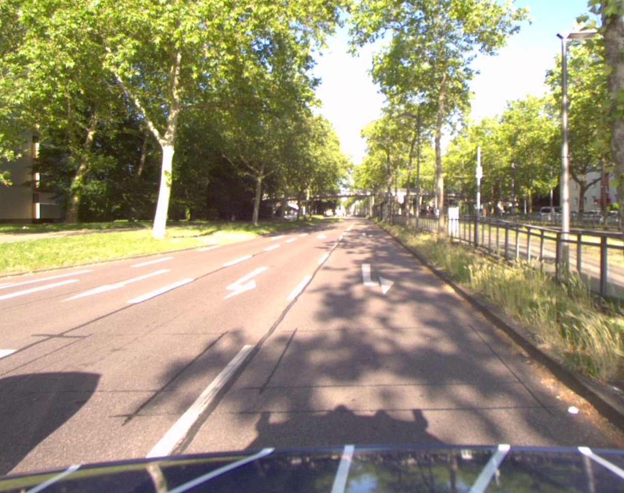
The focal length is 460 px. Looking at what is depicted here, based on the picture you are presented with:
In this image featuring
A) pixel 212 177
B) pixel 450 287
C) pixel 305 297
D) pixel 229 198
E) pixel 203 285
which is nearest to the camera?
pixel 450 287

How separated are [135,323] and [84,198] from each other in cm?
3198

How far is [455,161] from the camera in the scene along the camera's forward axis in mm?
61228

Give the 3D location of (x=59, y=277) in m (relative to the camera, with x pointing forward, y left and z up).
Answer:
(13.75, 7.13, -0.85)

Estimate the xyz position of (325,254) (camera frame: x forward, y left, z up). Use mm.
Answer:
(18516, -580, -283)

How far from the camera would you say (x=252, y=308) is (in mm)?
8588

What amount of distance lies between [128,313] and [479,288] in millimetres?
6210

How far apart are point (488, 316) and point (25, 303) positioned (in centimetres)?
896

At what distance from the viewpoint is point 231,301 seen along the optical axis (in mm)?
9223

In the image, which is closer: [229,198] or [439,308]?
[439,308]

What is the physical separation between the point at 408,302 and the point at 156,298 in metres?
5.28

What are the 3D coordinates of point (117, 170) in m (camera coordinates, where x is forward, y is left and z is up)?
(38.64, 15.78, 6.31)

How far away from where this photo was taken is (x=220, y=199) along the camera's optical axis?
57.2 m

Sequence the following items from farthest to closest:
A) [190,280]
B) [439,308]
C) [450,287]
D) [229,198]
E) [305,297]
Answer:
[229,198] → [190,280] → [305,297] → [450,287] → [439,308]

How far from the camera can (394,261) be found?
48.3ft

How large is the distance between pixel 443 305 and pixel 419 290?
148cm

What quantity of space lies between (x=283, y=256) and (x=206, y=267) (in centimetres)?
375

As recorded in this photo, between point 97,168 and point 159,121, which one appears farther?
point 97,168

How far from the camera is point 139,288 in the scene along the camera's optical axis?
1146 cm

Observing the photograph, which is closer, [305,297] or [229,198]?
[305,297]

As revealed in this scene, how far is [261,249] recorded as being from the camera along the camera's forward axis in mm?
21907

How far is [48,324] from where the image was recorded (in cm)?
806

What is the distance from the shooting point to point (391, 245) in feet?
70.5
